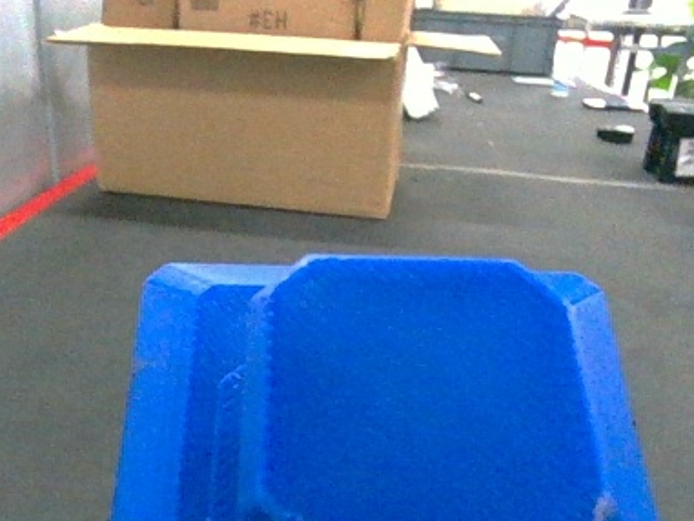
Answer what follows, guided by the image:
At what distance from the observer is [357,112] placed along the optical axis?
3.510 feet

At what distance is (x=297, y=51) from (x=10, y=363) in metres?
0.516

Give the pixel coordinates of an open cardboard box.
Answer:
(243, 112)

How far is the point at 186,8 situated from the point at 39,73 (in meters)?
0.264

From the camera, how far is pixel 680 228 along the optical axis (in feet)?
3.933

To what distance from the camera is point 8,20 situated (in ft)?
3.396

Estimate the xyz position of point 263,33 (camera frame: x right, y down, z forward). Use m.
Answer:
(-0.121, -0.323, 1.081)

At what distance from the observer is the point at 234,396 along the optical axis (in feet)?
0.215

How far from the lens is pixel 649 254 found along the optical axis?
3.516 feet

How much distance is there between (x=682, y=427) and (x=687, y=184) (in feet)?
3.109

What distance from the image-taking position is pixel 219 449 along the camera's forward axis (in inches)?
2.50

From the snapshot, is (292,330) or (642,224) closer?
(292,330)

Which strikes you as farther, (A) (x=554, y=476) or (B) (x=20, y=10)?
(B) (x=20, y=10)

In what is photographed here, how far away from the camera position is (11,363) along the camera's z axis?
65.3cm

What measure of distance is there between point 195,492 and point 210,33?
1039mm

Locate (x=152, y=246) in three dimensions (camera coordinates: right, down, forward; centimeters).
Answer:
(-25.6, -1.7, 95.7)

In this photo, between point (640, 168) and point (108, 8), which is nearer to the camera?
point (108, 8)

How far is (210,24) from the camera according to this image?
3.557 feet
